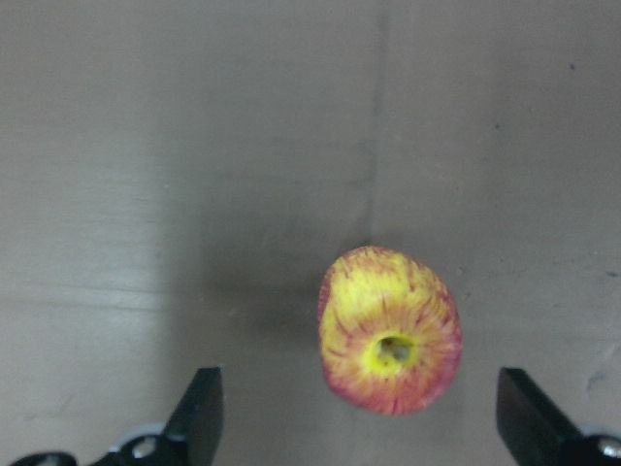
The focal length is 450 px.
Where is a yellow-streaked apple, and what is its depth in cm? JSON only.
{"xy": [389, 319], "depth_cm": 17.9}
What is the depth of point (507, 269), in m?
0.241
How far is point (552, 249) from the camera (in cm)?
24.0
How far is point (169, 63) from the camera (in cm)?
22.8
